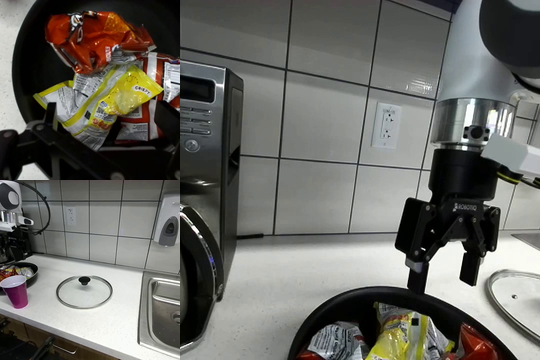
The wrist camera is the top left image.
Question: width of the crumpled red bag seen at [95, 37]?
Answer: 64mm

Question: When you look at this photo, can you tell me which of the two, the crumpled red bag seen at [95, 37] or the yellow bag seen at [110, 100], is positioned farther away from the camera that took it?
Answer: the yellow bag

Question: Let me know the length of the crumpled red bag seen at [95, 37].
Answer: 119mm

